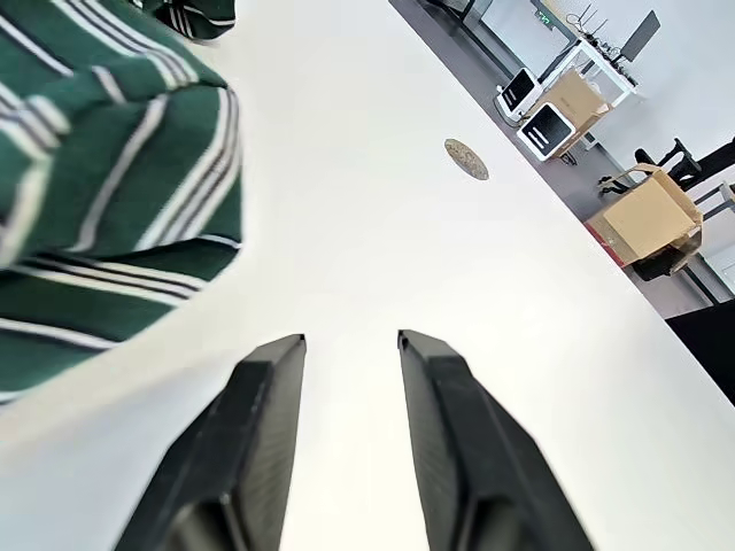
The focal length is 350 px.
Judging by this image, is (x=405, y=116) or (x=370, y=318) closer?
(x=370, y=318)

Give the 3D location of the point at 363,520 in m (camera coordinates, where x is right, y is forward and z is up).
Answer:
(-0.001, 0.138, -0.088)

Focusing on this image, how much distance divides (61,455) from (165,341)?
0.151 ft

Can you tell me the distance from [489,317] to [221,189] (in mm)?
204

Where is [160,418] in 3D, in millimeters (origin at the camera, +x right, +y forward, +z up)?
(-72, 122, -42)

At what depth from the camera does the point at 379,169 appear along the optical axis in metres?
0.27

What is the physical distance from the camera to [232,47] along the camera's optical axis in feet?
0.83

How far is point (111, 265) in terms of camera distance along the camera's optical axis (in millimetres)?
103

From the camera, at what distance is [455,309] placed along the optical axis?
0.24m

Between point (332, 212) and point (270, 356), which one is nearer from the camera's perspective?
point (270, 356)

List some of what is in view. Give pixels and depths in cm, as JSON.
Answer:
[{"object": "disc", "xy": [467, 157], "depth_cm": 36.4}, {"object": "T-shirt", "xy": [102, 194], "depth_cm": 8.9}]

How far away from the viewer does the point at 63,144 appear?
80 millimetres

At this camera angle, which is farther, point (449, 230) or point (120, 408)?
point (449, 230)

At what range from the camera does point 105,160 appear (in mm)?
86

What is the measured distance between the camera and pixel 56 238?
0.09 metres

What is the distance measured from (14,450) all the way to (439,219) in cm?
26.8

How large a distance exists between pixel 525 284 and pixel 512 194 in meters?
0.12

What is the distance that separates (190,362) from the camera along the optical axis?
136mm
